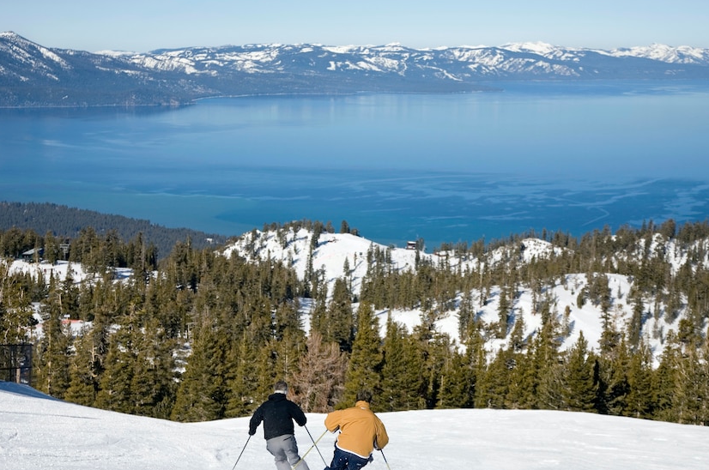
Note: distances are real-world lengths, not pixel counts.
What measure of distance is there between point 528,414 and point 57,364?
32.3 m

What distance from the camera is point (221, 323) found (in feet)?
243

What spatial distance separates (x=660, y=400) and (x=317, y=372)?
2062cm

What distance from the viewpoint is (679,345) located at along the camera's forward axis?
199 ft

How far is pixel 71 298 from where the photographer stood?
79342 mm

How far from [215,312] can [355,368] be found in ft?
127

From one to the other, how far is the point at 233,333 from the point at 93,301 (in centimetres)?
1739

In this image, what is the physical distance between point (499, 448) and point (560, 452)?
1.56m

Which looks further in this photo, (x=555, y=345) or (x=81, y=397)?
(x=555, y=345)

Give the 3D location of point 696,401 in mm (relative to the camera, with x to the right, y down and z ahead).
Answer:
(17522, 8560, 36548)

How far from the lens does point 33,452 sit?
486 inches

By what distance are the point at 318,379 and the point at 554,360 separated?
1543 cm

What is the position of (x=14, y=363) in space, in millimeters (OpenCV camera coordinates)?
(-13712, 5174, 28527)

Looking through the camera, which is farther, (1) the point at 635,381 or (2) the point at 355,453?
(1) the point at 635,381

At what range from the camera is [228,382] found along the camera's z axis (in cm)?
4274

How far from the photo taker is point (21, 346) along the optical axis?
95.9ft

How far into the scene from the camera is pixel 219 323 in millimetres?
74337

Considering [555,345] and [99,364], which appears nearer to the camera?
[99,364]

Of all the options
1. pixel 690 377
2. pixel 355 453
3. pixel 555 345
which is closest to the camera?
pixel 355 453

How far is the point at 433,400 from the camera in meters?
46.0

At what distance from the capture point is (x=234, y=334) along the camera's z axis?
239ft

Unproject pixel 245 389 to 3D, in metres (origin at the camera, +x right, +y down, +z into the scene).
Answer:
(-6.35, 9.00, 41.18)

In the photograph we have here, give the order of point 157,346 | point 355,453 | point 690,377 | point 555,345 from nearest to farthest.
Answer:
point 355,453 < point 690,377 < point 157,346 < point 555,345
